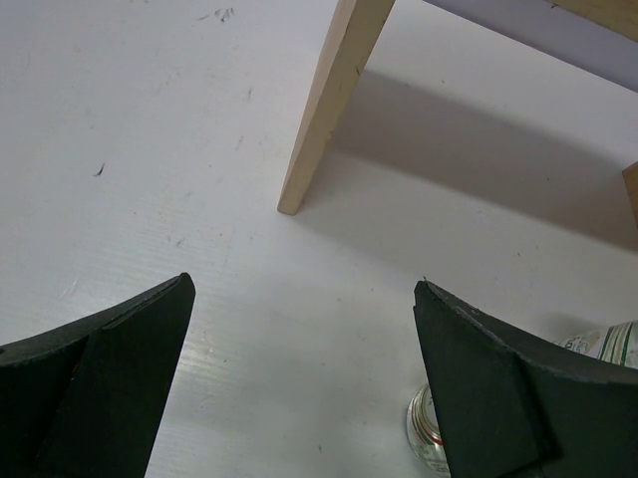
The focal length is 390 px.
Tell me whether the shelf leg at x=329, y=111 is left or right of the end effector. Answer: With respect to the fingers, the shelf leg at x=329, y=111 is located on the right.
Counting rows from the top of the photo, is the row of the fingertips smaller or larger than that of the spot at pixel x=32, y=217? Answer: The row number is larger for the fingertips.
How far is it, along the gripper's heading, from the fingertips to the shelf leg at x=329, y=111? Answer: Projected onto the approach axis, the distance from the fingertips to the shelf leg at x=329, y=111 comes to 108 millimetres.
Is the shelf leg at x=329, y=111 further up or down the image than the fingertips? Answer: In the image, the shelf leg at x=329, y=111 appears further up.
